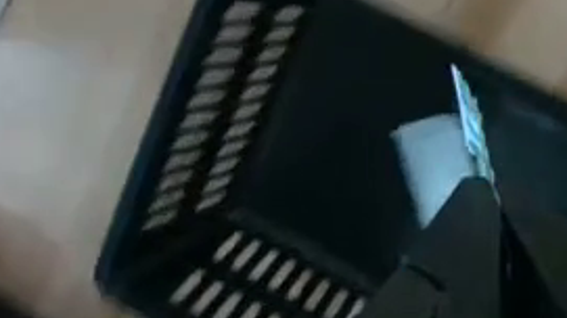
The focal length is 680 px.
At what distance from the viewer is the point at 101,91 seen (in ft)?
0.847

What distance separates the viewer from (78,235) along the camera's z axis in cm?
27.6

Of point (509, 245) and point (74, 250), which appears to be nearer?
point (509, 245)

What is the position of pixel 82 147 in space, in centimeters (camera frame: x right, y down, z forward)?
(-7.0, -0.5, 26.7)

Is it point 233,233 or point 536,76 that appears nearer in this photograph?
point 536,76

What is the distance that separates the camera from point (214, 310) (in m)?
0.213

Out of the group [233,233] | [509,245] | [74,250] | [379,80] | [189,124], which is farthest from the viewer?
[74,250]

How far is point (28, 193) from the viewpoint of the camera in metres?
0.280

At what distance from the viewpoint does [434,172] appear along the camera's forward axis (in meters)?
0.218

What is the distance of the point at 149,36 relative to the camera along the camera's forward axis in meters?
0.246

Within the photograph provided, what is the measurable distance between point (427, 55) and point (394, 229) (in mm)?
60

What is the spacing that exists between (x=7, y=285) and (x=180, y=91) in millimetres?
147

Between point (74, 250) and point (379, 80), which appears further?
point (74, 250)

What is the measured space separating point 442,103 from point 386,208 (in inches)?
1.61

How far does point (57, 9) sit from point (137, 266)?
0.101 meters

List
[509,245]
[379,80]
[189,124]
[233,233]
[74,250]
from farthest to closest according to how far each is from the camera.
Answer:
[74,250]
[233,233]
[379,80]
[189,124]
[509,245]

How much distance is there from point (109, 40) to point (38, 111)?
0.040m

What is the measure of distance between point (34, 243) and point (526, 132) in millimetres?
188

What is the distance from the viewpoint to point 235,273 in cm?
22.7

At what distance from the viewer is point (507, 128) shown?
206mm

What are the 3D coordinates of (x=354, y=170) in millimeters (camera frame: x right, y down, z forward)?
(24, 4, 229)

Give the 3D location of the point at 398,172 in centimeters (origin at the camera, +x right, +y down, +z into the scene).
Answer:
(3.8, 0.5, 22.4)

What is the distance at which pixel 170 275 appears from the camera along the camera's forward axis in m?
0.217
